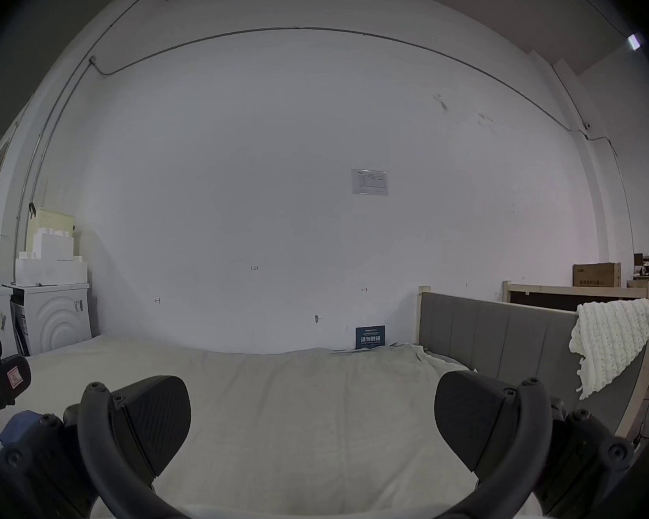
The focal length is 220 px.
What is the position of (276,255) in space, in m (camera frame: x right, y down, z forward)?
(-0.260, -0.022, 1.200)

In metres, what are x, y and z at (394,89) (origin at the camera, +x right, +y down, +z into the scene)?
(0.551, -1.307, 1.350)

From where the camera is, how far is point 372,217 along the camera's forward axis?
1.271 m

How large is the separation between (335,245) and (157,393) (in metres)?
1.195

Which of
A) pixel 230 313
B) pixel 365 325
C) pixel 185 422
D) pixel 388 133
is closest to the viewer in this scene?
pixel 185 422

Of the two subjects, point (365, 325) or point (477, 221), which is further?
point (477, 221)

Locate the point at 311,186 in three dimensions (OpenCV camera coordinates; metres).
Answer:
(-0.074, -0.421, 1.242)

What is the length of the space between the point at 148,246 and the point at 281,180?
936 millimetres

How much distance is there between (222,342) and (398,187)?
1397 mm

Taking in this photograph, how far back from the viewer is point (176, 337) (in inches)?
43.24

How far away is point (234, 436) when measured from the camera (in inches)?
16.79

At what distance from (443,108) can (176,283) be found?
2306 mm

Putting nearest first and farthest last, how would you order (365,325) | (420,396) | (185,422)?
(185,422)
(420,396)
(365,325)

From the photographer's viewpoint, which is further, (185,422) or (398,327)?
(398,327)

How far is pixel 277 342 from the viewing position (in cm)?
116.6

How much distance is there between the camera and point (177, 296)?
112.1 cm

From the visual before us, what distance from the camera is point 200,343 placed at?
111.4cm

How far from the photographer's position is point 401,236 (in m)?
1.284

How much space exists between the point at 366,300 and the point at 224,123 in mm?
1447

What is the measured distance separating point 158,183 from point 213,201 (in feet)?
1.493

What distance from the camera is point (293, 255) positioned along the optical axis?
121.0cm

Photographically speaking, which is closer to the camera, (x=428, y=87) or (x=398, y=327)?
(x=398, y=327)

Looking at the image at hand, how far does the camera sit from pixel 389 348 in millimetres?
1117
